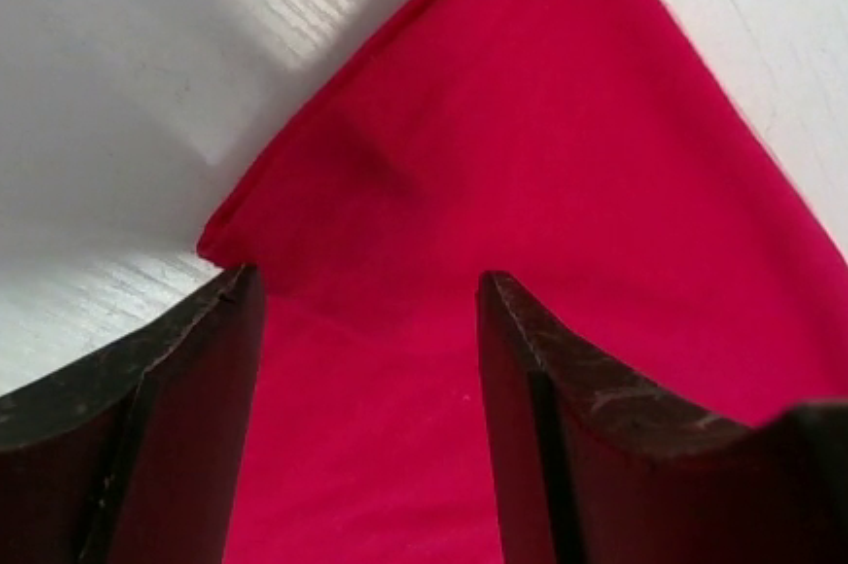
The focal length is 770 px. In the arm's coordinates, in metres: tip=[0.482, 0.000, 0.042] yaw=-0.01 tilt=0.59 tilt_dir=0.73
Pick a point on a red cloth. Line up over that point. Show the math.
Red cloth: pixel (531, 125)
Spot straight below the gripper: (332, 243)
Error right in the picture: about 0.047 m
Error up in the picture: about 0.019 m
Picture right, in the arm's axes = (cos(yaw), sin(yaw)) = (cos(-0.01), sin(-0.01)) = (1.000, -0.010)
Picture up, in the arm's axes = (-sin(yaw), cos(yaw)) = (0.010, 1.000)
Move = error right * picture right + error up * picture up = 0.047 * (1.000, -0.010) + 0.019 * (0.010, 1.000) = (0.047, 0.019) m
New position = tip + move = (0.482, 0.000) + (0.047, 0.019) = (0.529, 0.019) m
Distance to move = sqrt(0.047^2 + 0.019^2) = 0.051 m
Lined up already (within 0.02 m)? 0.051 >= 0.02, so no
